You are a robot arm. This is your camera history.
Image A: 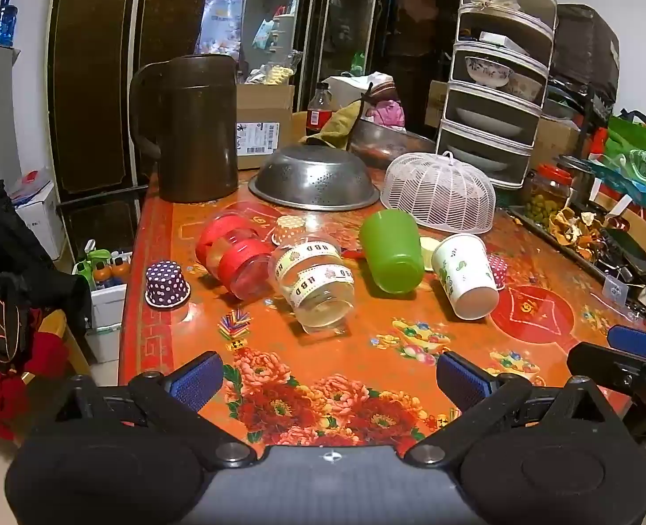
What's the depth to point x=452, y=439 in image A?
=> 62 mm
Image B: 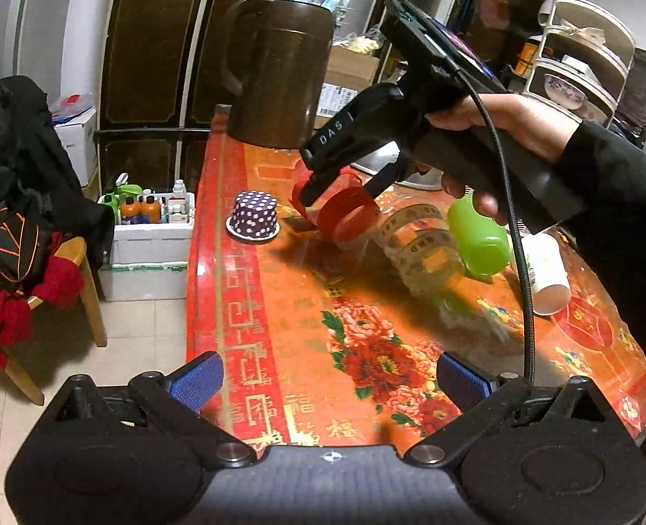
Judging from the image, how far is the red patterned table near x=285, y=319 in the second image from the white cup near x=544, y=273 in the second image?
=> 282 mm
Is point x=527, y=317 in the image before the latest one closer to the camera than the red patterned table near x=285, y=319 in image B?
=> no
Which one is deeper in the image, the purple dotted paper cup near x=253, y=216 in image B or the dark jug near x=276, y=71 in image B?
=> the dark jug
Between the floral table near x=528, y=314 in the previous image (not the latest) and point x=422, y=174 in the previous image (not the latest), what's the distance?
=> 289 mm
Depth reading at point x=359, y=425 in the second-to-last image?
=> 227 mm
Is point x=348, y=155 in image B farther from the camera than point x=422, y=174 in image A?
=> no
